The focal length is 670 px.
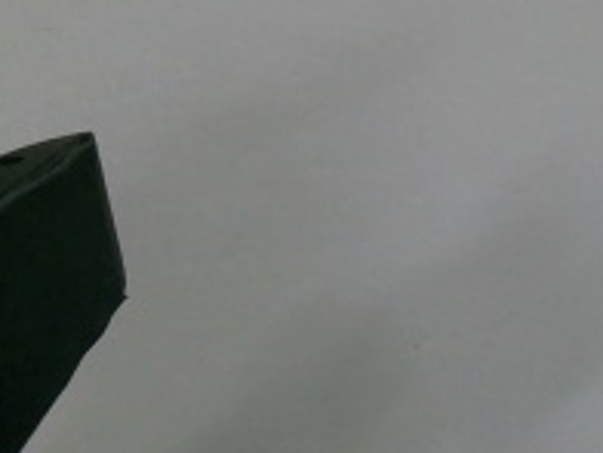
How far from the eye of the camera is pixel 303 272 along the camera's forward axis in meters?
0.161

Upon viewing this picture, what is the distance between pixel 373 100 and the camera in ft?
0.597

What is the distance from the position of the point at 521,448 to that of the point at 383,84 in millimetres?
101

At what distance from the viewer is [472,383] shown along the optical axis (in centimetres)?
14.6

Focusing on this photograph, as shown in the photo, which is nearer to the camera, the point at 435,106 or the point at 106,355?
the point at 106,355

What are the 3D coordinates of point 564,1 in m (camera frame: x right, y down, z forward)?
(0.081, -0.069, 0.195)

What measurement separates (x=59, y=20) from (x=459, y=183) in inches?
4.77

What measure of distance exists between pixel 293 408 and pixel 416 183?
0.208 feet

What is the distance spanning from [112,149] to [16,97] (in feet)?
0.102

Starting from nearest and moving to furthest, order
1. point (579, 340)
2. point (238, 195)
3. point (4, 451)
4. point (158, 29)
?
point (4, 451)
point (579, 340)
point (238, 195)
point (158, 29)

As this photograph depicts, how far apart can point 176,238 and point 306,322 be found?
38 mm

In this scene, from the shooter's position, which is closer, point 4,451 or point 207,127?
point 4,451

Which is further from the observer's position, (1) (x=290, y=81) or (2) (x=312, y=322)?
(1) (x=290, y=81)

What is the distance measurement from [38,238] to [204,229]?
3.52 inches

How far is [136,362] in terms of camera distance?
15.4cm

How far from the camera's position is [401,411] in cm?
14.5

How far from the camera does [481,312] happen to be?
0.503 feet

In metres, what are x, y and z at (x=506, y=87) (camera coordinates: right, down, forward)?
(0.058, -0.039, 0.182)

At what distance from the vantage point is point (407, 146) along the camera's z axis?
0.175m

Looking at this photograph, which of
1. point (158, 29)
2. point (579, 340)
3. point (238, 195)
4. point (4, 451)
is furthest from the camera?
point (158, 29)

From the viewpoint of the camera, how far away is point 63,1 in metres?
0.203

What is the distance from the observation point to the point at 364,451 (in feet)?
0.466

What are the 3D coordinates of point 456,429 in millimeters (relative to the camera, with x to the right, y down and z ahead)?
(34, 44, 142)
